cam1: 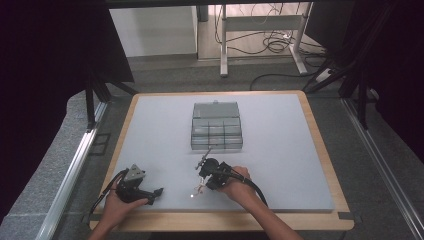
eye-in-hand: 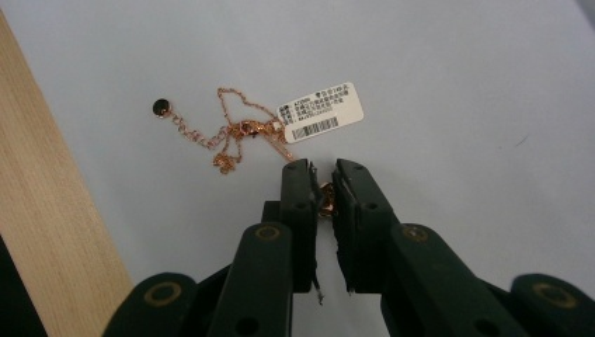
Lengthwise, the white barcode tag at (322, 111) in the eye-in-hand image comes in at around 2.9 cm.
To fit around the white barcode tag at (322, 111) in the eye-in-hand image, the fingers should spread 1.5 cm.
